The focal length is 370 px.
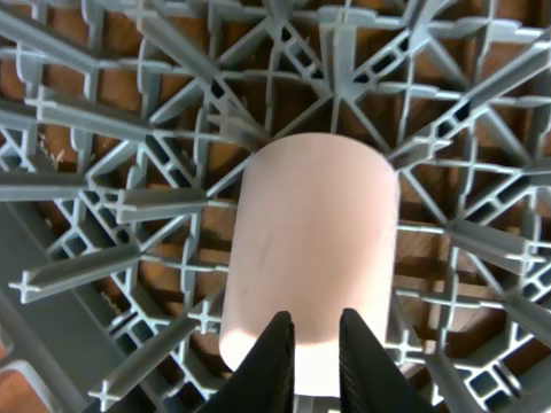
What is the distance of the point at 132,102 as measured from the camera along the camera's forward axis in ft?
0.779

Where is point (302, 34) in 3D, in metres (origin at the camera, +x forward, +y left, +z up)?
(0.211, -0.016, 0.098)

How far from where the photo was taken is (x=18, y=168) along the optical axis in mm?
244

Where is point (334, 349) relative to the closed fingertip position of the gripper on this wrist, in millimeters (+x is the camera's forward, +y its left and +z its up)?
(17, -10, -9)

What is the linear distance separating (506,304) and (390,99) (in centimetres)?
13.1

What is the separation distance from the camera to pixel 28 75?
9.45 inches

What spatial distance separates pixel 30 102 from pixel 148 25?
0.178 ft

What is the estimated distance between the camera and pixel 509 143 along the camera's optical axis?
19.2 centimetres

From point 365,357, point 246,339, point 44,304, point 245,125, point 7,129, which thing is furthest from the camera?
point 7,129

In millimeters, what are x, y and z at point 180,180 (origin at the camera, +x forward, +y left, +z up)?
(226, 55, 15)

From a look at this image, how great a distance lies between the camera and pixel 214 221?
23.5 centimetres

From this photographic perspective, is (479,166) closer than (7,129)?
Yes

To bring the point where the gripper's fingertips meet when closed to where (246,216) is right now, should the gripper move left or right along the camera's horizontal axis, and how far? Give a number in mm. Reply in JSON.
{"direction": "left", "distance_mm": 18}

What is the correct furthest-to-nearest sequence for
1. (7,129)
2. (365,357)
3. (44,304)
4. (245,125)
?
(7,129) > (44,304) > (245,125) > (365,357)

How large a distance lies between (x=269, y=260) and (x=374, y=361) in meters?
0.062

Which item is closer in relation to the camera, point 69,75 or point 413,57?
point 413,57

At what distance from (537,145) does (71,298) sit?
28.2 cm

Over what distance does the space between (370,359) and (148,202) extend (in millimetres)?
120

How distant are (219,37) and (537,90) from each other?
180mm

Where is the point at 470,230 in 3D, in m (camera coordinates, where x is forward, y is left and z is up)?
(0.169, -0.093, -0.011)

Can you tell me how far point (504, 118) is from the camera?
200 millimetres

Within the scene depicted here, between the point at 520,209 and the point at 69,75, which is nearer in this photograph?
the point at 520,209

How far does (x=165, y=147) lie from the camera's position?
224 millimetres

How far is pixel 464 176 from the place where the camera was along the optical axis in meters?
0.194

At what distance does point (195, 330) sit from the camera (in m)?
0.240

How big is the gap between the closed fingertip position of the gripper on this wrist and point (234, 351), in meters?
0.037

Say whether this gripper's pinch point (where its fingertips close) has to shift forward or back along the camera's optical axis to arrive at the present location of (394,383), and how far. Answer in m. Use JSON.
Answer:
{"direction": "back", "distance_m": 0.037}
